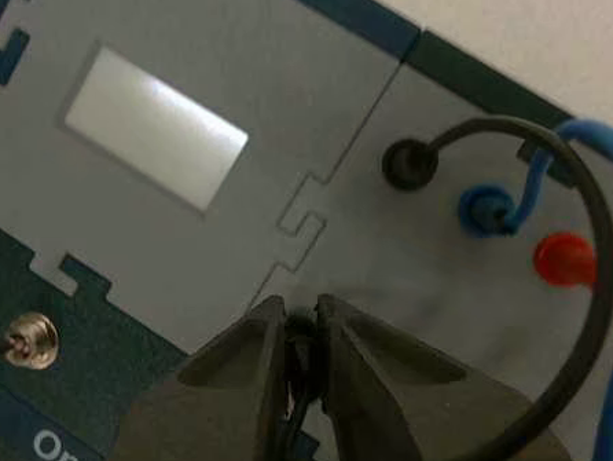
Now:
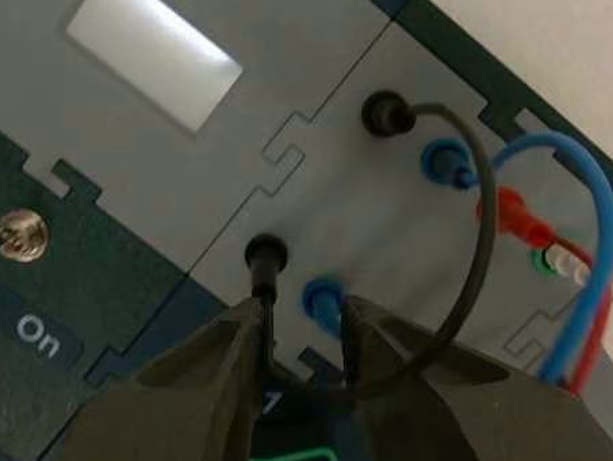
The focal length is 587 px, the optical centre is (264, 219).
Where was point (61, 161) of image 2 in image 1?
[67, 256]
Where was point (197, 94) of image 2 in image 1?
[202, 169]
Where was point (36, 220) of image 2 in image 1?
[45, 323]
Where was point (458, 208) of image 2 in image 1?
[509, 260]
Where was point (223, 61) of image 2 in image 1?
[226, 131]
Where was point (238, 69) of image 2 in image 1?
[243, 137]
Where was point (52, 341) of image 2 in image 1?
[71, 459]
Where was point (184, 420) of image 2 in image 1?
on the gripper
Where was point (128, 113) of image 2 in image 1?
[132, 198]
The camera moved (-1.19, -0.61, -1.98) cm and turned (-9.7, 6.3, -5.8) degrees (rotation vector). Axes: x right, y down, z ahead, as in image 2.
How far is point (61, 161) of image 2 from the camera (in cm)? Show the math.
In image 1: (67, 256)
Lens distortion: small
Corrected for the turn = (67, 256) rotated by (9.7, -6.3, 5.8) degrees = (-7, 131)
Parallax in x = -7 - 61 = -68 px
Pixels from centre = -7 - 264 = -271 px
Depth = (focal length * move right - pixels from centre * move ahead) / parallax = (587 * (-1.19) - (-271) * (-1.98)) / (-68) = (-698.53 - 536.58) / (-68) = -1235.11 / (-68) = 18.2 cm
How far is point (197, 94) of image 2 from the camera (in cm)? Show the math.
In image 1: (202, 169)
Lens distortion: small
Corrected for the turn = (202, 169) rotated by (9.7, -6.3, 5.8) degrees = (144, 55)
Parallax in x = 144 - 197 = -53 px
Pixels from centre = 144 - 264 = -120 px
Depth = (focal length * move right - pixels from centre * move ahead) / parallax = (587 * (-1.19) - (-120) * (-1.98)) / (-53) = (-698.53 - 237.6) / (-53) = -936.13 / (-53) = 17.7 cm
